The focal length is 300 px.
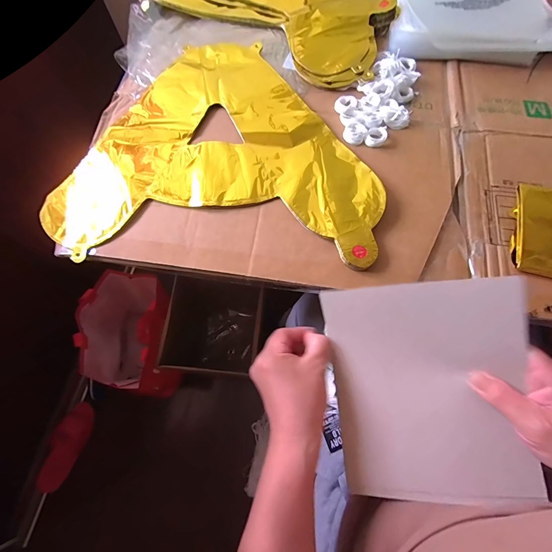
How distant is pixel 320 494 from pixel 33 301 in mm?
1519

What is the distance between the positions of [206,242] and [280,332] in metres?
0.135

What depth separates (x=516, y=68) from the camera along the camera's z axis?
44.2 centimetres

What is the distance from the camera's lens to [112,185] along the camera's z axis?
380 mm

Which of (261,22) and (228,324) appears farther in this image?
(228,324)

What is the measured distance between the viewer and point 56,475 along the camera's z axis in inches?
36.68

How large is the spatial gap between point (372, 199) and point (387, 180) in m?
0.048

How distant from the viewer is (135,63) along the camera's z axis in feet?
1.504

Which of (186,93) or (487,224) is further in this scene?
(186,93)

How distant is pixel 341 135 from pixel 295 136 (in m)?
0.061

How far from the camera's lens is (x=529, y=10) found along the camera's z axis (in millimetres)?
458

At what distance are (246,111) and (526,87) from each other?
40.6cm

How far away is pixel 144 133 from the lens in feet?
1.318

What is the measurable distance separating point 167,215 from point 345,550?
41.8cm

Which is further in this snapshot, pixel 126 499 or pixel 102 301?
pixel 126 499

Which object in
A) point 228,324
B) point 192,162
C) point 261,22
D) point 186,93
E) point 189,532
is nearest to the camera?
point 192,162

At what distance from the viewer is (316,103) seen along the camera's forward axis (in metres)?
0.426

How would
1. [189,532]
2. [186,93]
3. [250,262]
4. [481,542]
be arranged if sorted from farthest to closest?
1. [189,532]
2. [186,93]
3. [250,262]
4. [481,542]

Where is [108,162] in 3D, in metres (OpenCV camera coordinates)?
(-0.214, -0.144, 0.384)

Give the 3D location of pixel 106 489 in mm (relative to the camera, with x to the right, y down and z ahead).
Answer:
(-632, 794, 1123)

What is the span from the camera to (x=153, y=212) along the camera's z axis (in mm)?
372

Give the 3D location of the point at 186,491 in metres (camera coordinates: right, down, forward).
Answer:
(-0.382, 0.915, 1.284)

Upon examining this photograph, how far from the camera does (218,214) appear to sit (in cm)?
36.1
